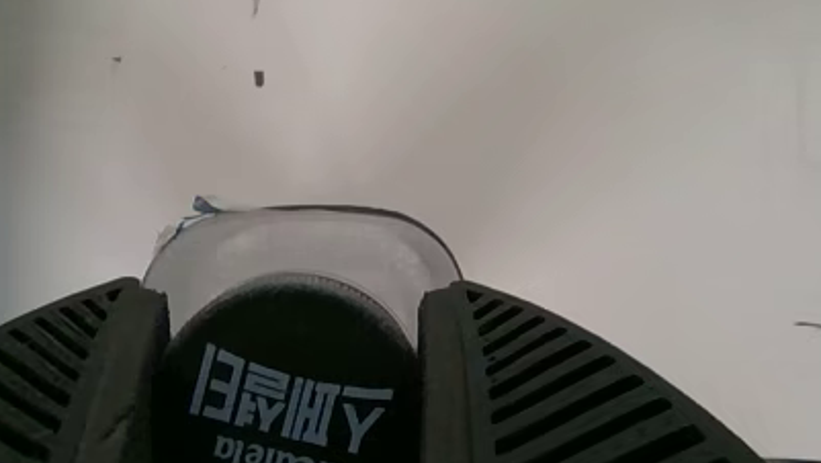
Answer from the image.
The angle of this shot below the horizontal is 83°.
